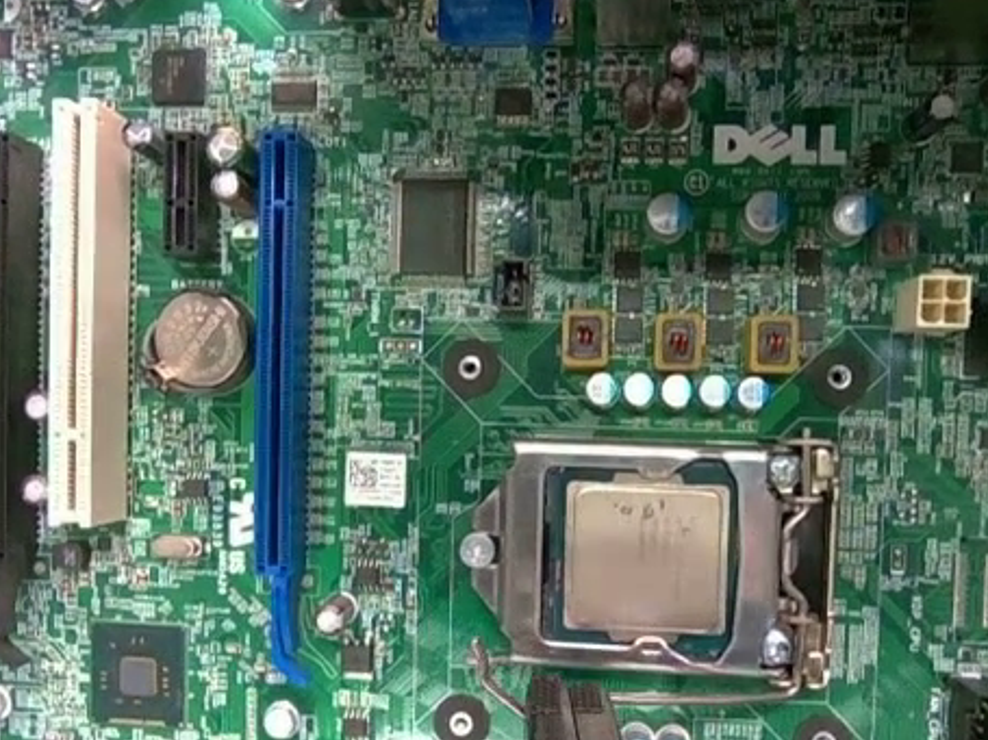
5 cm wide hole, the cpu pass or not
yes

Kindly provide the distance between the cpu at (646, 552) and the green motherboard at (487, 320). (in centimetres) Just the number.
5.8

